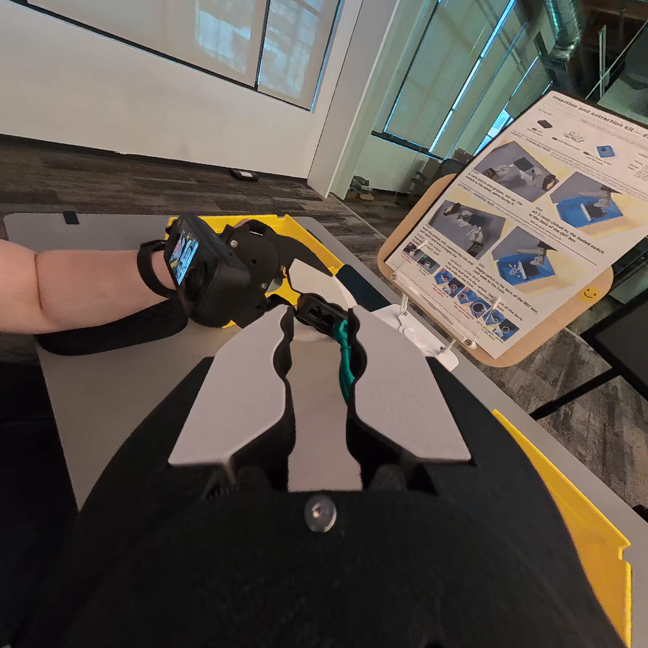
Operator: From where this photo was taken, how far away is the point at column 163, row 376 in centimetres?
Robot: It's 39 cm away.
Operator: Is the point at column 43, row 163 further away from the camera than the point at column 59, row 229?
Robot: yes
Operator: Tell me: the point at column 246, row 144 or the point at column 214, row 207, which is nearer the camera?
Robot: The point at column 214, row 207 is the nearer one.
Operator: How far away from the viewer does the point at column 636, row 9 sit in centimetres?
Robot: The camera is 334 cm from the point at column 636, row 9.
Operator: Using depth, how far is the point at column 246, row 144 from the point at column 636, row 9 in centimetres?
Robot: My estimate is 508 cm.
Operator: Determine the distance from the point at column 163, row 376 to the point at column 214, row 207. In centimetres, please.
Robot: About 225 cm, straight-line.
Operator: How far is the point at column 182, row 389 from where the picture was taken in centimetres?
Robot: The camera is 8 cm from the point at column 182, row 389.
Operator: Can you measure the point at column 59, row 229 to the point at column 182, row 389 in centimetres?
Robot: ~66 cm
